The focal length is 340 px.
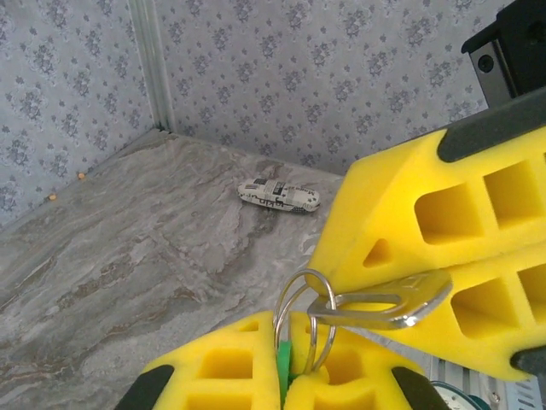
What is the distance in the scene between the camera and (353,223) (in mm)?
69

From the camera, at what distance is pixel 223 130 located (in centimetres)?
89.0

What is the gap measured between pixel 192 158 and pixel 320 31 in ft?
1.272

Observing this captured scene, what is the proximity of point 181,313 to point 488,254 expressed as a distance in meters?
0.474

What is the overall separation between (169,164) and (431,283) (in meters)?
0.758

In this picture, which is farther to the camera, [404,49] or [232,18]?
[232,18]

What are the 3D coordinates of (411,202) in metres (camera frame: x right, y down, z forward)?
(0.025, 0.000, 0.062)

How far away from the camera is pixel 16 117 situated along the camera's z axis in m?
0.581

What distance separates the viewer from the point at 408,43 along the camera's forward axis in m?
0.610

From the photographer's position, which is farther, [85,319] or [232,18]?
[232,18]

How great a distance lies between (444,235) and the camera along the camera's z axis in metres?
0.069

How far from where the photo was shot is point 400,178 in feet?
0.203

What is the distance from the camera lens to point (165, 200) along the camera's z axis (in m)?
0.664

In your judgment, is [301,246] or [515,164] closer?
[515,164]

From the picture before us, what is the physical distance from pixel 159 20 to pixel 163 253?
1.824ft

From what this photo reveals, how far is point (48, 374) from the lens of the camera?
16.03 inches

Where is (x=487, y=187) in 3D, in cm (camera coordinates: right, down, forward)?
(4.3, -0.4, 6.7)
